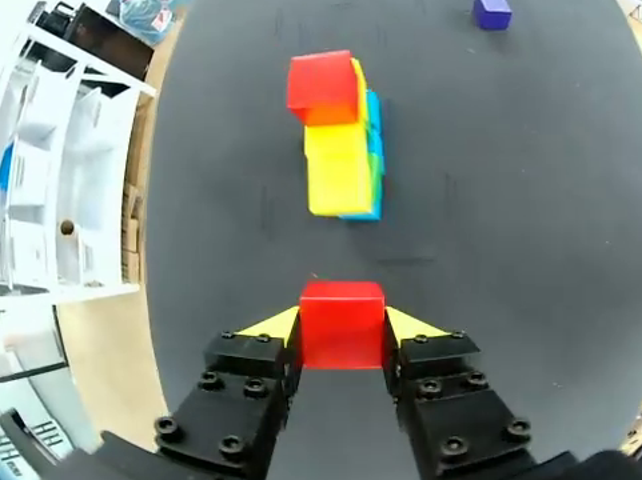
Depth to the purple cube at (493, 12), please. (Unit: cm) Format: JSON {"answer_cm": 19.3}
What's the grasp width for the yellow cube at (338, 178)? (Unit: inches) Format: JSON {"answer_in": 1.3}
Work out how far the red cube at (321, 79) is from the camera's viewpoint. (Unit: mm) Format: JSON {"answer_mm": 125}
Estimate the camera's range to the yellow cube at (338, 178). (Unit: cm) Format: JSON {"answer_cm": 15.0}
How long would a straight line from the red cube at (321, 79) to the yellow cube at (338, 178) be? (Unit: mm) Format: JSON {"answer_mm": 53}
